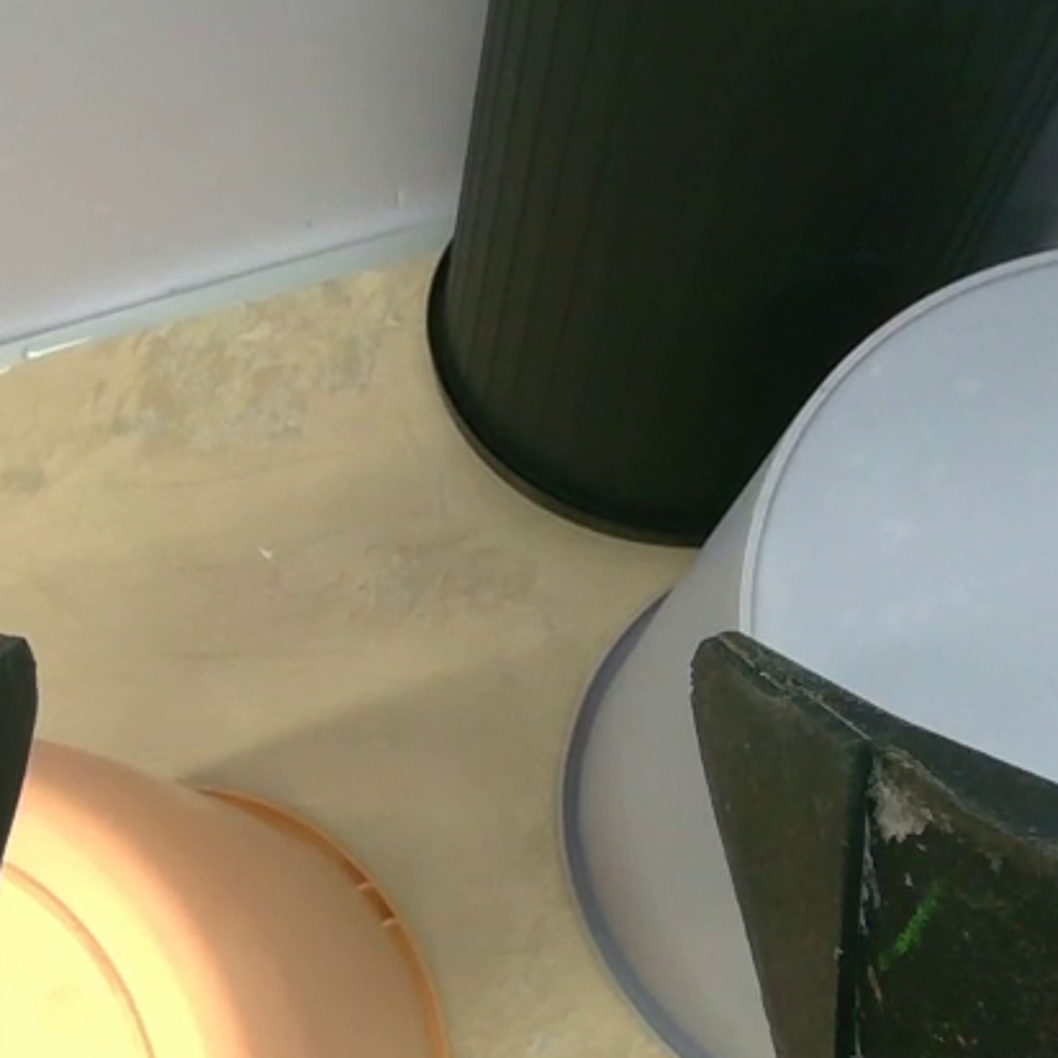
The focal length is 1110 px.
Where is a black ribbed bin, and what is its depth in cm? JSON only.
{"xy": [771, 70], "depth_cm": 30.5}
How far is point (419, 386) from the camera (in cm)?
56.3
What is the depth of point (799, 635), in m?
0.229
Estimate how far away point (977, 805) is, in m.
0.087
